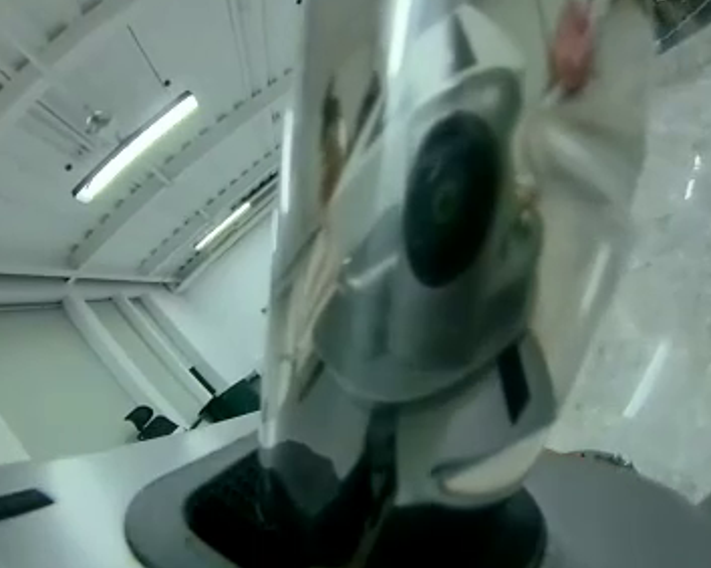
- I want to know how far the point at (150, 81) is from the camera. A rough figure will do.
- Roughly 171 cm
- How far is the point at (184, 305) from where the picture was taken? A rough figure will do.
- Roughly 409 cm
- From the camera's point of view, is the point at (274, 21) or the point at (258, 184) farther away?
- The point at (258, 184)
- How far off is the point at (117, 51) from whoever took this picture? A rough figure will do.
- Roughly 128 cm
